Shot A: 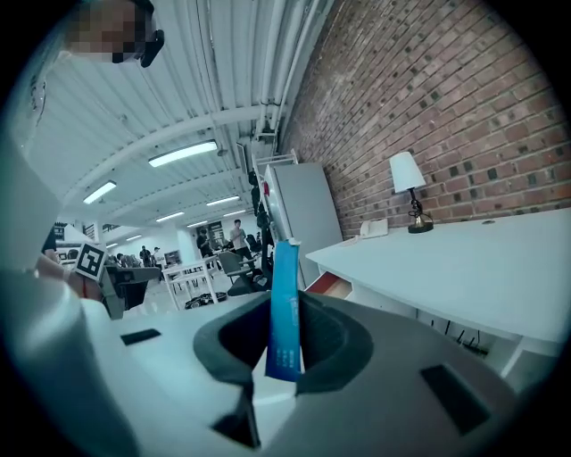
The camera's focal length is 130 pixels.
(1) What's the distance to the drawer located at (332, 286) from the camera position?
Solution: approximately 734 mm
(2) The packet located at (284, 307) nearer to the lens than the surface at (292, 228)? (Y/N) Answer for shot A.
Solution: Y
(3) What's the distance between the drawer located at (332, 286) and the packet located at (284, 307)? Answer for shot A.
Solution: approximately 767 mm
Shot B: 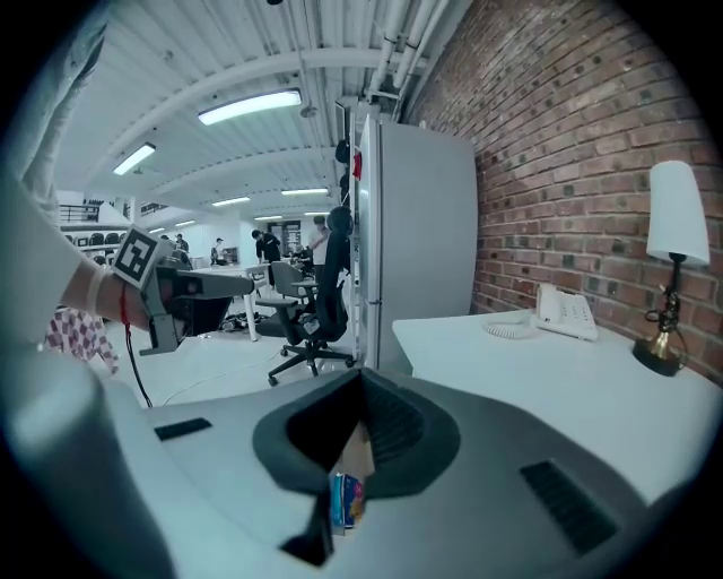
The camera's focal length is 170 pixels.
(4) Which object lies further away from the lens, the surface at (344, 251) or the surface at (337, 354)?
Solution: the surface at (337, 354)
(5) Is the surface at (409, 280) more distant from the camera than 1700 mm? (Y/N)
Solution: N
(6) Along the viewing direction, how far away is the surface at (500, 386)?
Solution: approximately 168 mm
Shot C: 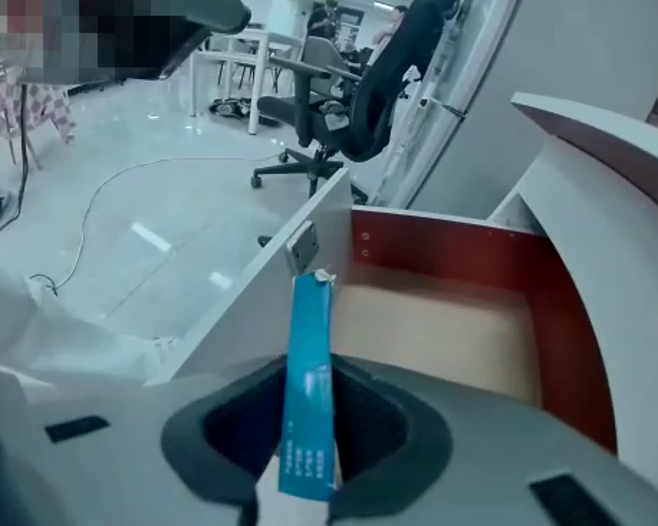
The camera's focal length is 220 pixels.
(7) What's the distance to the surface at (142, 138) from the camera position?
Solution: approximately 1087 mm
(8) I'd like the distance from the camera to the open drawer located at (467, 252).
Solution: approximately 262 mm
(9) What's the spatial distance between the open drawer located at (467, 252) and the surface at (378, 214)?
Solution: approximately 128 mm
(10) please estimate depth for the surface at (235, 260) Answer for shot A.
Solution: approximately 2022 mm
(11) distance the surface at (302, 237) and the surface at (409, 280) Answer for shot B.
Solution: approximately 3529 mm
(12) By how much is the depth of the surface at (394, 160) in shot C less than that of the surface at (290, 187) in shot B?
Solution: 2363 mm
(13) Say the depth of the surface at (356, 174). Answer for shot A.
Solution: approximately 945 mm
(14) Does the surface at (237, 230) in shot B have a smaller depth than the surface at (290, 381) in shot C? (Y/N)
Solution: N
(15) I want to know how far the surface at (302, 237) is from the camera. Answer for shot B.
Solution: approximately 3701 mm
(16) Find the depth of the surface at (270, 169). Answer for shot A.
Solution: approximately 1131 mm
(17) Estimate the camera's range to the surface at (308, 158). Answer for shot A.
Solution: approximately 1583 mm
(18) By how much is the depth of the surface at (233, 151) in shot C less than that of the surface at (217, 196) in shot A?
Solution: 2592 mm
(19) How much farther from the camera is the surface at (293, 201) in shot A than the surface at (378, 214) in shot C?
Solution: 871 mm
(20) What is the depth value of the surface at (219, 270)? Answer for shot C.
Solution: approximately 732 mm
